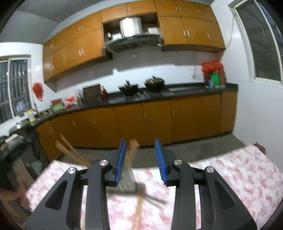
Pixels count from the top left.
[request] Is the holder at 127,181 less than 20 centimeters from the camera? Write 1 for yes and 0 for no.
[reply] 0
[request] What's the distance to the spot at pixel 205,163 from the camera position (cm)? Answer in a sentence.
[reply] The camera is separated from the spot at pixel 205,163 by 38.2 centimeters.
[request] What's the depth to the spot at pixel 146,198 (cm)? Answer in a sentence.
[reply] The spot at pixel 146,198 sits 28.5 centimeters from the camera.
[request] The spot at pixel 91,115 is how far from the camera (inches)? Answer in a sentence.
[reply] Measured from the camera, the spot at pixel 91,115 is 57.6 inches away.
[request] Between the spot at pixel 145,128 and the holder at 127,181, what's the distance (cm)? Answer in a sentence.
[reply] Between the spot at pixel 145,128 and the holder at 127,181, the distance is 118.6 centimeters.
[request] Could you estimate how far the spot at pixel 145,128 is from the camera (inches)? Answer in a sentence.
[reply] Seen from the camera, the spot at pixel 145,128 lies at a depth of 57.7 inches.
